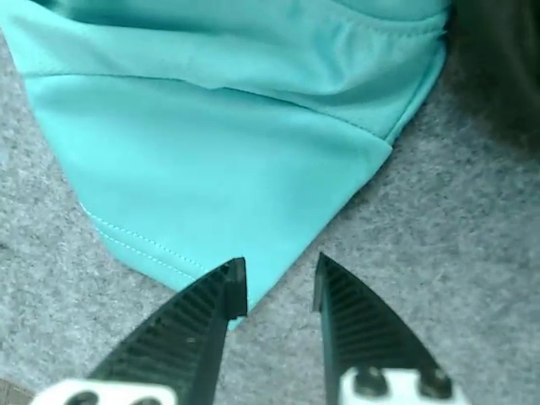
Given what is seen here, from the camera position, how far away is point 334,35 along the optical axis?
0.392 feet

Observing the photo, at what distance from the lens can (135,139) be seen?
5.74 inches

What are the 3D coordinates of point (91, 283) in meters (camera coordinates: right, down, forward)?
(-0.084, 0.038, 0.181)

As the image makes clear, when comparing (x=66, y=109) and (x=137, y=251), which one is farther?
(x=137, y=251)

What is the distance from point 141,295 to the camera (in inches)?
7.04

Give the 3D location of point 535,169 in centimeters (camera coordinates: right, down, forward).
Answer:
(9.7, -1.2, 13.9)

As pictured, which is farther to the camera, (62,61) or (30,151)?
(30,151)

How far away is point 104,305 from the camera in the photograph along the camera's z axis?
183mm

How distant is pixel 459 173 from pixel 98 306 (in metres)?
0.170

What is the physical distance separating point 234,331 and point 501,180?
12.7 cm

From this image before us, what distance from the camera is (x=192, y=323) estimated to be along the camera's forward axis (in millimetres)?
98

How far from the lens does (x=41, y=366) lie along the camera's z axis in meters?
0.198

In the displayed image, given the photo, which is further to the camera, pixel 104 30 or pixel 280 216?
pixel 280 216

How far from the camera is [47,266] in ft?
0.598

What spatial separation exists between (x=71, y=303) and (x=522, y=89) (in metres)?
0.211

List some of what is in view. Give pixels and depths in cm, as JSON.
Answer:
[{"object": "teal shirt", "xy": [219, 152], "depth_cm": 14.7}]

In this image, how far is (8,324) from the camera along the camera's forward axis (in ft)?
0.638

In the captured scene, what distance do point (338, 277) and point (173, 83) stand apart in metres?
0.088
